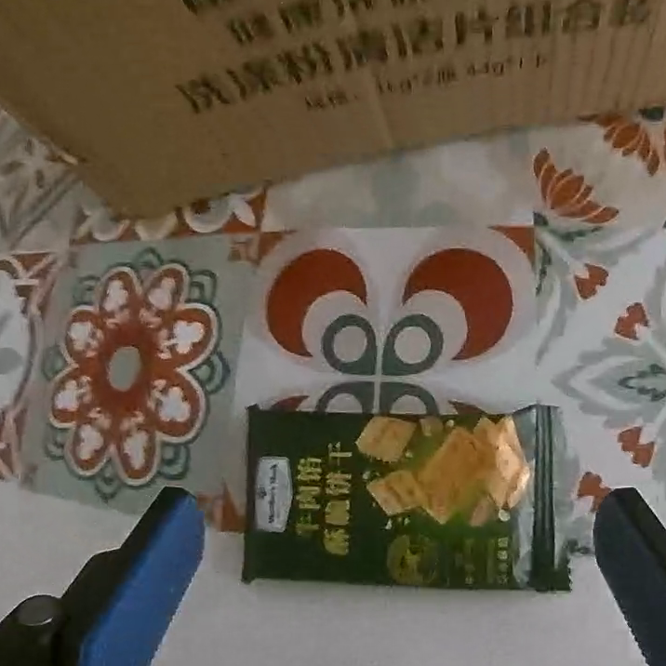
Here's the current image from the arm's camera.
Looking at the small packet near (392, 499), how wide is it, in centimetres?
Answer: 4.5 cm.
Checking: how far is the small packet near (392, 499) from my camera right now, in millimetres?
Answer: 143 mm.
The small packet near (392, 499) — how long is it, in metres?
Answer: 0.082 m.
